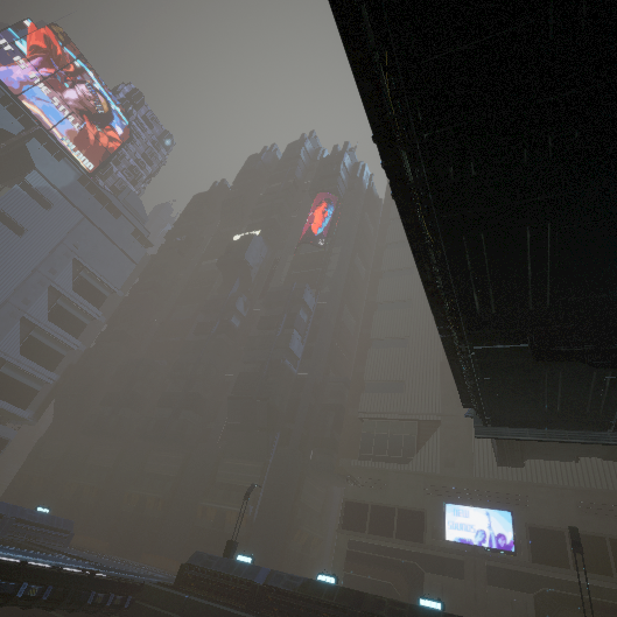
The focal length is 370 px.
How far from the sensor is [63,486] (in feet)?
180

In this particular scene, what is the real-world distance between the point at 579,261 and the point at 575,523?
30579 millimetres

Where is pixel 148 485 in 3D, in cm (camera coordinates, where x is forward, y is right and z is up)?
(4781, -1955, -2185)

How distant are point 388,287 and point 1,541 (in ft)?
151

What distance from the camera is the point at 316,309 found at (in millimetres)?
55340

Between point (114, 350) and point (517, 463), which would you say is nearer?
point (517, 463)

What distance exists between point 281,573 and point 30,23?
8192 cm

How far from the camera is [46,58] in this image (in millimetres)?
61143

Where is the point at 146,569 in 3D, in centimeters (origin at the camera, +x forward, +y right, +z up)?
(3323, -1372, -2229)

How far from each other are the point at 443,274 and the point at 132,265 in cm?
7287

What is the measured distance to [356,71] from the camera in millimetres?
6514

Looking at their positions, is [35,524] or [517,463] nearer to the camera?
[517,463]

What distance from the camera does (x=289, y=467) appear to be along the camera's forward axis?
4159cm

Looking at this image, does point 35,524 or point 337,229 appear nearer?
point 35,524

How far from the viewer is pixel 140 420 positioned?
56.2 meters

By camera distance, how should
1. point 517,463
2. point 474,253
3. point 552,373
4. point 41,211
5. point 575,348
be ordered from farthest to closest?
1. point 41,211
2. point 517,463
3. point 552,373
4. point 575,348
5. point 474,253

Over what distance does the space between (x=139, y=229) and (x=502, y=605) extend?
246 feet

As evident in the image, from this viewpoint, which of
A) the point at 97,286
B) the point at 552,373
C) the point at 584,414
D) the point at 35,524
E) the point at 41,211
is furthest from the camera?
the point at 97,286

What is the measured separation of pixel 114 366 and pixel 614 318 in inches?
2827

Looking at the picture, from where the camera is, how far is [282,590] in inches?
826

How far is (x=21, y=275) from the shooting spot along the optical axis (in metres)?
56.0

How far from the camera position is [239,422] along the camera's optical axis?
4527 cm

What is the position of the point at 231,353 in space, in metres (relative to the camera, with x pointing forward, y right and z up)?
(56.56, -11.28, -6.73)
